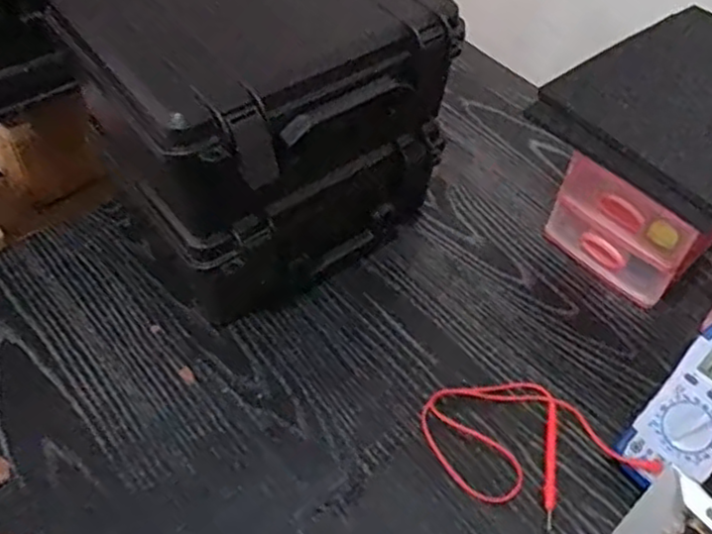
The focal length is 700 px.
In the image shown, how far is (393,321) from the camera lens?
64.7 centimetres

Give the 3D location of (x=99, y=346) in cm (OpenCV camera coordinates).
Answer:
(-22.3, 6.8, 62.6)

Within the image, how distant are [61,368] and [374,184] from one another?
31.4cm

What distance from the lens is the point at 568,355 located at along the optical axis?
0.637 meters

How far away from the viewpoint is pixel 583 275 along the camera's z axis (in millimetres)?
699

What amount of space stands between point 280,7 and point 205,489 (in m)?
0.454

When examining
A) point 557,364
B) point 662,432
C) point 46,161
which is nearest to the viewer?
point 662,432

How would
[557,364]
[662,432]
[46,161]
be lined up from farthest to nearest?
[46,161] > [557,364] > [662,432]

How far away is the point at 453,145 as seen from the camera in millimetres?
793

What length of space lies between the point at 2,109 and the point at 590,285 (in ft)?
2.006

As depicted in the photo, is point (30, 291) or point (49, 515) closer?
point (49, 515)

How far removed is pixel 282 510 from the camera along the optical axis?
0.546 metres

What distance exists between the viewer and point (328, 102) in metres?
0.503

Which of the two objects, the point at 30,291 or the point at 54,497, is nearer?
the point at 54,497

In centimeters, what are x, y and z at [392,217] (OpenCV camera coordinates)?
(3.6, -4.9, 67.5)

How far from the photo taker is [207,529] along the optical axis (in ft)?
1.757

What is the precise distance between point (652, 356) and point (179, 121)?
1.516ft

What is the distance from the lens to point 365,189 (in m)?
0.630

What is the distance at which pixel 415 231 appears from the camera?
70.9cm

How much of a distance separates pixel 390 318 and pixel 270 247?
0.130 meters

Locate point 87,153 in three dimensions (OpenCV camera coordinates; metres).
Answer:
(-0.342, -0.147, 0.896)

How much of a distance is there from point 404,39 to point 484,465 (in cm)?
33.8

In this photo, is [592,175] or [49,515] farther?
[592,175]
